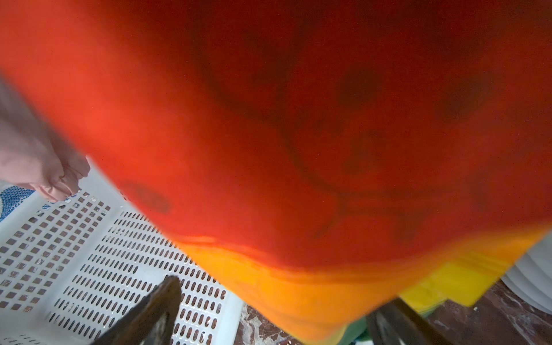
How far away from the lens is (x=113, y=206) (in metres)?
0.382

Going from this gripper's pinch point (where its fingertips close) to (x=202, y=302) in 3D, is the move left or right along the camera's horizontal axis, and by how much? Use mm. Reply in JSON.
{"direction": "left", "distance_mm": 94}

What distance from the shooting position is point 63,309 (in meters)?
0.287

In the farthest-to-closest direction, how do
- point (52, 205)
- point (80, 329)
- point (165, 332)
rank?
1. point (52, 205)
2. point (80, 329)
3. point (165, 332)

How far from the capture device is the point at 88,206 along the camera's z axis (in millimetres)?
361

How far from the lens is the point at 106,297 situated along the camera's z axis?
287 millimetres

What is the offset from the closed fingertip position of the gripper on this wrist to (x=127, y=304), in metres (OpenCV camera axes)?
(-0.205, 0.125, 0.184)

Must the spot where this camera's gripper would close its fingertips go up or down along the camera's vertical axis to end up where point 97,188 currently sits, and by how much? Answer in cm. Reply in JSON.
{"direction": "up", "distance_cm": 2.3}

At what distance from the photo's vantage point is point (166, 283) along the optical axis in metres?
0.085

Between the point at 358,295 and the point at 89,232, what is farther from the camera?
the point at 89,232

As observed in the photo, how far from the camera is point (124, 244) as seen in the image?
33.6cm

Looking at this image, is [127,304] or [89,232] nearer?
[127,304]

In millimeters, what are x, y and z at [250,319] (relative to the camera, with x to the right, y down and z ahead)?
(-25, 180, 256)

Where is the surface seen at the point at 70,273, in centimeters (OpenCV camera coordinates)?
(-32.5, 15.3, 31.5)

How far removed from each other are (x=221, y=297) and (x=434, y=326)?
10.61 inches

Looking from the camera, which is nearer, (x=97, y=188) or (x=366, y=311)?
(x=366, y=311)

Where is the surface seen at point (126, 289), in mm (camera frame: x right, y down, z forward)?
(-215, 163, 291)

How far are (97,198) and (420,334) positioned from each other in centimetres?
49.1

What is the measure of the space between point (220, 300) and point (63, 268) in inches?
10.83

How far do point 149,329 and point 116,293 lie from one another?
0.312 metres

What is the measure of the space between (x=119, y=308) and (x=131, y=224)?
0.130 metres

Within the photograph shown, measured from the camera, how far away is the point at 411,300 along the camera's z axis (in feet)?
0.376

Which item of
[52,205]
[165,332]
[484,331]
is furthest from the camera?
[52,205]

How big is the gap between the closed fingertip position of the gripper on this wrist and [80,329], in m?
0.349

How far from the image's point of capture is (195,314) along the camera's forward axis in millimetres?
263

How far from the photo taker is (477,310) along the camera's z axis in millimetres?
236

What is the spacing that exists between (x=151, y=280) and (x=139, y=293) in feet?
0.068
